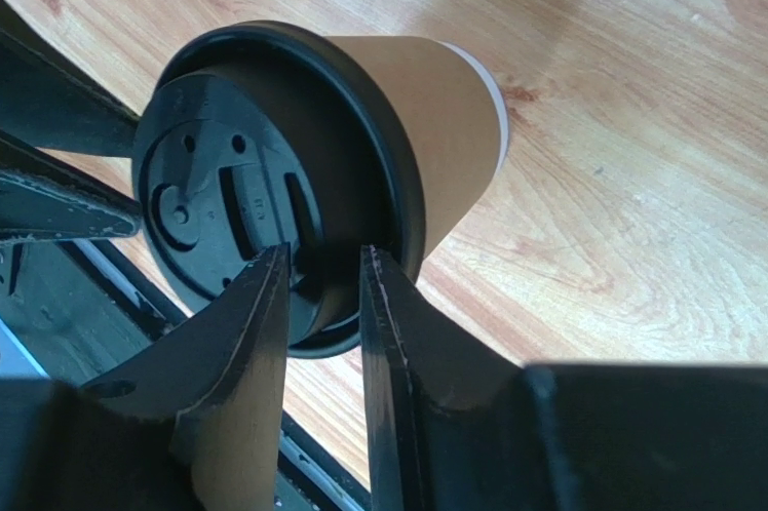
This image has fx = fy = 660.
axial distance tip to the black lid: 15mm
the black lid side relative to gripper (left/right): left
